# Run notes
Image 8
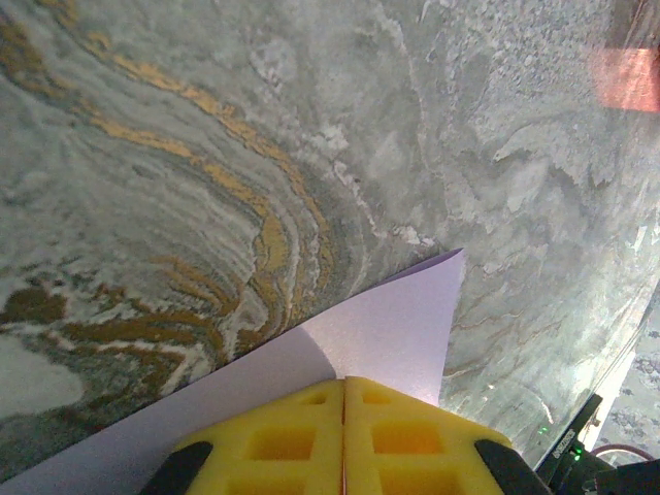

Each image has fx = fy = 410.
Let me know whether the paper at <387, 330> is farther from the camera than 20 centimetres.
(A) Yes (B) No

B

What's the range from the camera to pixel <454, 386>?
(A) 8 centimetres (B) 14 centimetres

B

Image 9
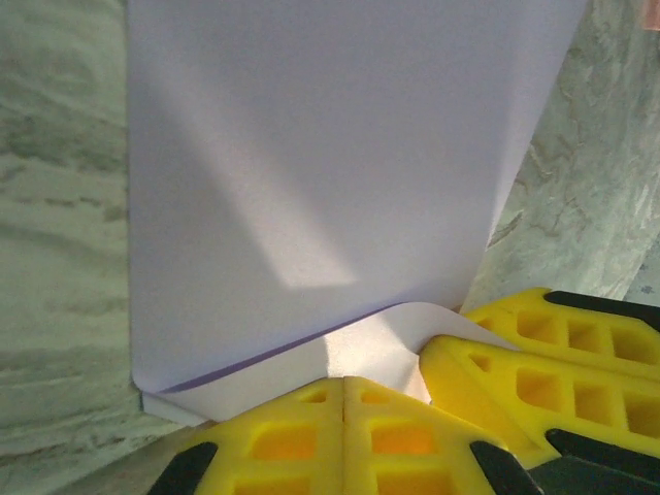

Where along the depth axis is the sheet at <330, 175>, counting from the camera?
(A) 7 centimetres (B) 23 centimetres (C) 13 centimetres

A

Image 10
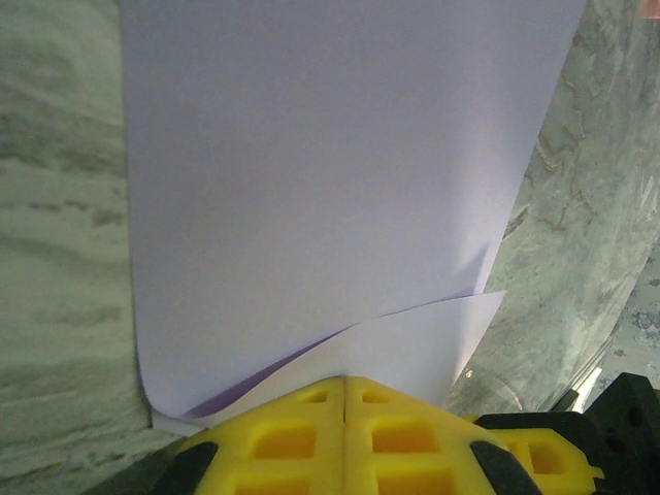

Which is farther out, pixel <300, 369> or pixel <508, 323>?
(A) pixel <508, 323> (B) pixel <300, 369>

A

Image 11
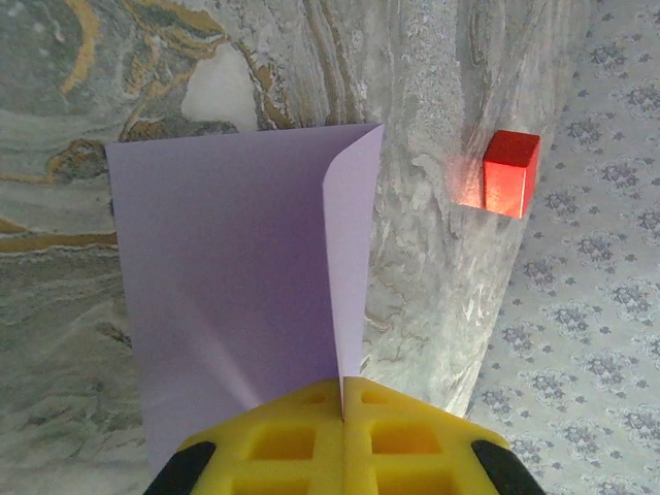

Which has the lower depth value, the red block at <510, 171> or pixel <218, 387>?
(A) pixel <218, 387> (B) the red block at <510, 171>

A

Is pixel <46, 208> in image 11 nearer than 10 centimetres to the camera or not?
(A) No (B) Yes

B

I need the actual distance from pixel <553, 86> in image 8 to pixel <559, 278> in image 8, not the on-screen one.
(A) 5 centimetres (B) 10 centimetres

B

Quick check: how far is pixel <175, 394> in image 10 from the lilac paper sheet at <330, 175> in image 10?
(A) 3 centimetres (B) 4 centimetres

B

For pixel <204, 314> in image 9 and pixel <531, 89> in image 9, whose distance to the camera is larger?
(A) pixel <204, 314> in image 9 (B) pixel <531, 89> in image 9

B

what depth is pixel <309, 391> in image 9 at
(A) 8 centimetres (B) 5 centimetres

A

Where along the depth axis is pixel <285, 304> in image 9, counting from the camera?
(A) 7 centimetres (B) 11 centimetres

A

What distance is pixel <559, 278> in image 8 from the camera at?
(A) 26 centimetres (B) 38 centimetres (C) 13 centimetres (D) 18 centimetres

D

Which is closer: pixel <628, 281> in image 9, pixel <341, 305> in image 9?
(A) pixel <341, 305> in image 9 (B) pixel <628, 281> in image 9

A

